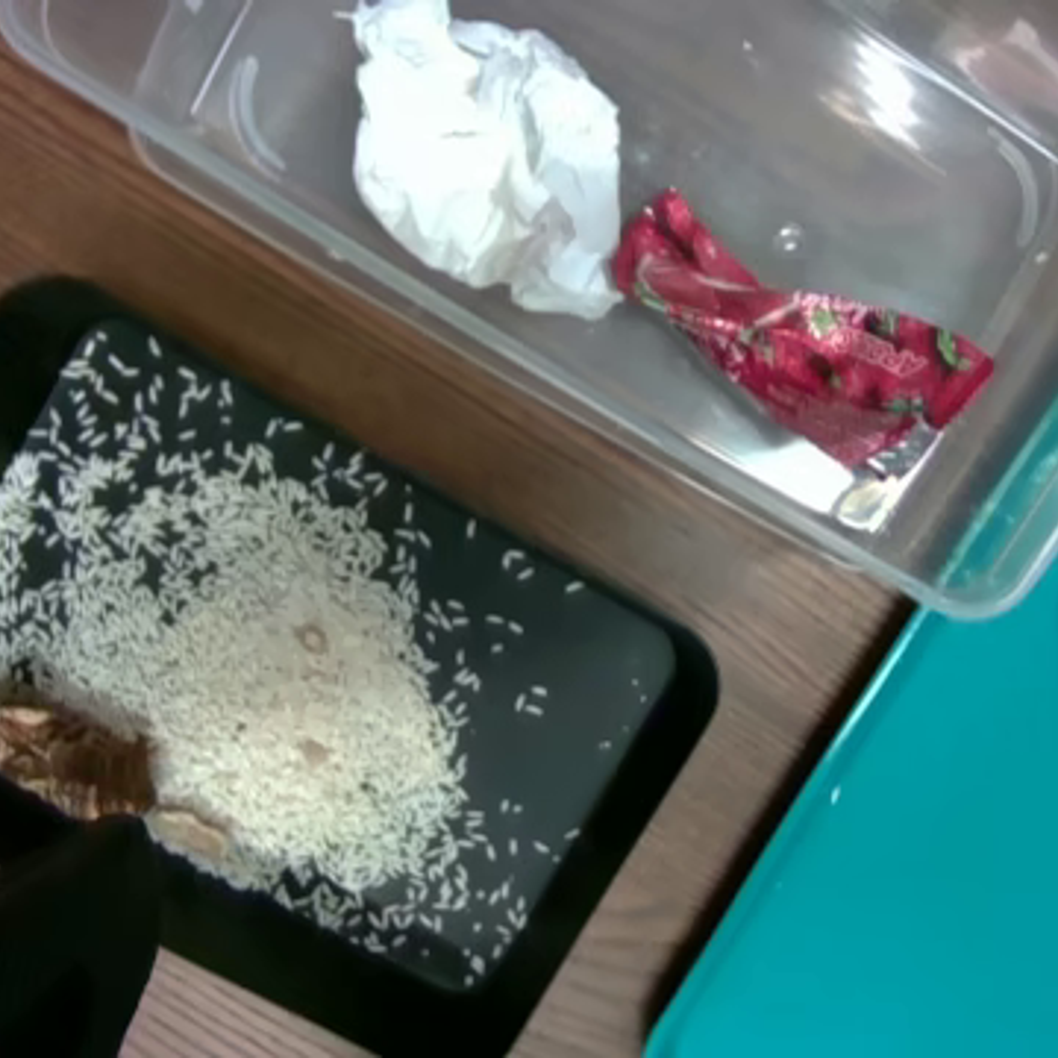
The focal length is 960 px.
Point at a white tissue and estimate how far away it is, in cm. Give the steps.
Location: (489, 119)
Opposite edges: (357, 158), (615, 158)
Apparent span = 615 - 357 = 258 px
True span ≈ 8.3 cm
Depth = focal length * true span / apparent span = 960 * 8.3 / 258 = 30.9 cm
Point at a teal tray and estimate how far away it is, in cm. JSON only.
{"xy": [883, 953], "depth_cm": 37.9}
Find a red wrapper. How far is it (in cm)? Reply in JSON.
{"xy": [856, 371], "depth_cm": 30.8}
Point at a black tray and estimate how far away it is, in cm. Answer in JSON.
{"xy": [589, 765], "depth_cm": 36.6}
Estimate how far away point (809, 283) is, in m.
0.352
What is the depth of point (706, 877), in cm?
37.5
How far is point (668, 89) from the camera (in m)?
0.342
